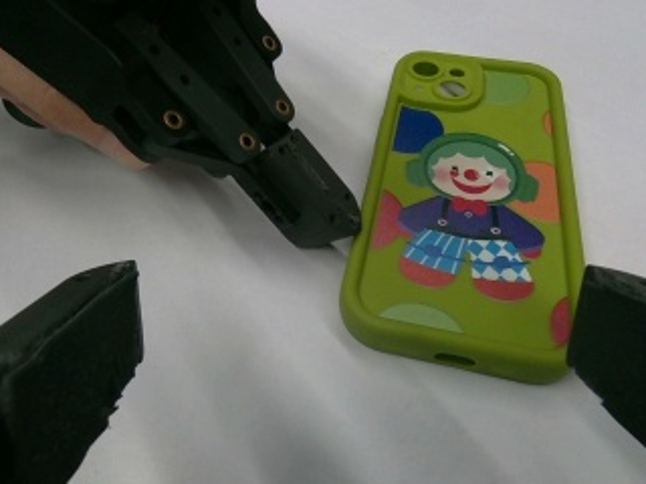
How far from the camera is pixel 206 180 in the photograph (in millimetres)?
187

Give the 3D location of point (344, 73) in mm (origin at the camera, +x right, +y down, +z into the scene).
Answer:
(11, -88, 229)

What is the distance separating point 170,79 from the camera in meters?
0.124

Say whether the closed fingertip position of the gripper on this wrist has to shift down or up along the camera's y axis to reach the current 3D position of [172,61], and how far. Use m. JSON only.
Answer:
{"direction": "up", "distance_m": 0.059}

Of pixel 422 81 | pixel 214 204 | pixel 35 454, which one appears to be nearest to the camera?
pixel 35 454

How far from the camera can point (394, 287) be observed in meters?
0.143

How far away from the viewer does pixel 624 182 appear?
0.586 ft

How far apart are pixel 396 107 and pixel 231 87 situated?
3.08 inches

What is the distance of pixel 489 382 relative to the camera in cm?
13.4

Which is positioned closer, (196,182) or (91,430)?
(91,430)

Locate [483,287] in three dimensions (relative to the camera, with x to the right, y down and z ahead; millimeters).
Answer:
(51, 15, 141)

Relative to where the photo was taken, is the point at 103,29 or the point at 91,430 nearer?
the point at 91,430

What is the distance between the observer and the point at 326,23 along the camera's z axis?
10.27 inches

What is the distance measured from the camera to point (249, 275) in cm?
15.9

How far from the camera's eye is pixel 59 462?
6.1 cm

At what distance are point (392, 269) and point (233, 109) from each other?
0.246ft

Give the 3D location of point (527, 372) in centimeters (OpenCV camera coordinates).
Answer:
(6.0, 3.8, 12.9)

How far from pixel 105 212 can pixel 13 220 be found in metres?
0.040

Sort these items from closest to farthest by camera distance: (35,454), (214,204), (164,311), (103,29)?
1. (35,454)
2. (103,29)
3. (164,311)
4. (214,204)

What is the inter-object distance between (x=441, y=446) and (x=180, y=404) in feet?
0.254

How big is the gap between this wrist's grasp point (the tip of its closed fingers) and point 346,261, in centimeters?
4.8

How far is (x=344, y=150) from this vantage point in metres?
0.195

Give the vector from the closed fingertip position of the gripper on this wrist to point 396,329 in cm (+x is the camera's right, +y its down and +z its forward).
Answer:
(1.7, 2.0, 2.1)

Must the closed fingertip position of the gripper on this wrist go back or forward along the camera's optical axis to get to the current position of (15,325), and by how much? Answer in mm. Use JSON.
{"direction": "back", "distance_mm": 51}

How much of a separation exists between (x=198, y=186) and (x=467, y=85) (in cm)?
12.8

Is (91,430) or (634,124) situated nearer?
(91,430)
